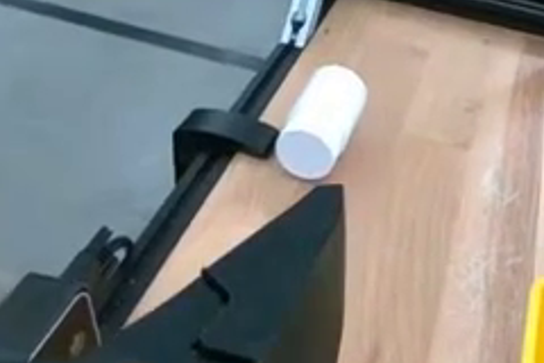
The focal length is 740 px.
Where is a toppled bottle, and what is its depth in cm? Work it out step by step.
Location: (323, 119)
Edge pixels: (293, 108), (350, 137)
Apparent size = sqrt((350 - 293)**2 + (137 - 108)**2) = 64 px
Physical size ~ 3.8 cm
Distance from the camera = focal length * physical size / apparent size = 740 * 3.8 / 64 = 43.9 cm
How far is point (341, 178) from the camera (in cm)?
44.2
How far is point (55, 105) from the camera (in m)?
1.776
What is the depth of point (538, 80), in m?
0.565
